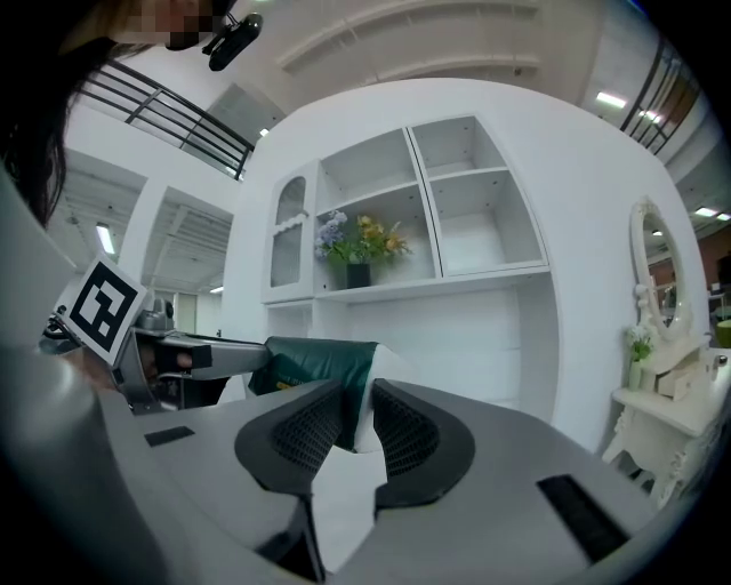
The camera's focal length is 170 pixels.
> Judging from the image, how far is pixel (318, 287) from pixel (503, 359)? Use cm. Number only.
71.4
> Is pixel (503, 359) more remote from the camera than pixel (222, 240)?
No
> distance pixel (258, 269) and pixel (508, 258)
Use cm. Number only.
142.6
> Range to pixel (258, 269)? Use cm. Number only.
112.7
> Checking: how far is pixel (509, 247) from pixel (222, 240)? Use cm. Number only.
313.0
